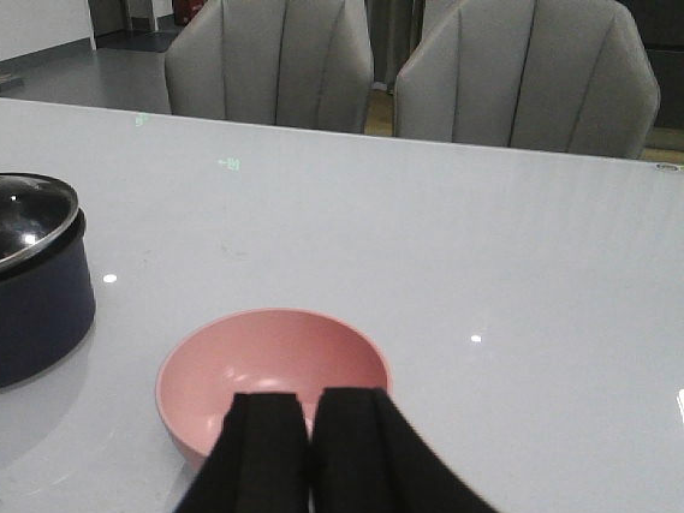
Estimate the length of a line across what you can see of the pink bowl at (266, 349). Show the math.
Actual size ≈ 14.2 cm
Edges: (159, 411), (366, 337)
Size in the image = √((366 − 159)² + (411 − 337)²) = 220 px
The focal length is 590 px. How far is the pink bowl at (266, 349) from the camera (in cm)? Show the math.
Depth = focal length × actual size ÷ size in the image = 590 × 14.2 ÷ 220 = 38.1 cm
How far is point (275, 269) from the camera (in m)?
0.559
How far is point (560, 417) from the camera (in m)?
0.393
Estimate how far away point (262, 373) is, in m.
0.398
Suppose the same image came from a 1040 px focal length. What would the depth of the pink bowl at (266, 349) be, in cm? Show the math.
Depth = focal length × actual size ÷ size in the image = 1040 × 14.2 ÷ 220 = 67.1 cm
